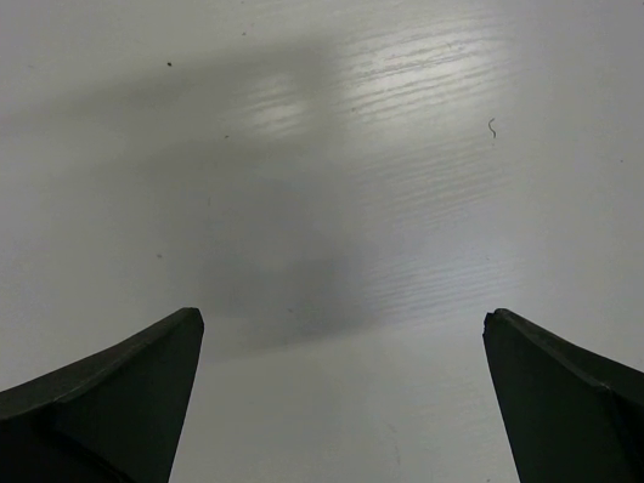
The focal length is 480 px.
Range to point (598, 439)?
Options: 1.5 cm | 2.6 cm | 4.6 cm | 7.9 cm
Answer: 7.9 cm
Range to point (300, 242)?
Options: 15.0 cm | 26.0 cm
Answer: 26.0 cm
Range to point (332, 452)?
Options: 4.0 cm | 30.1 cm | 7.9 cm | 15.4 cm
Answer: 30.1 cm
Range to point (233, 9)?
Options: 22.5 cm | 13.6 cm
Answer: 22.5 cm
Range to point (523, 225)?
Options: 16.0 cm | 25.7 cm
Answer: 25.7 cm
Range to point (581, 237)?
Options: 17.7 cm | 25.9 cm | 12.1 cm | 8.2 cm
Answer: 25.9 cm
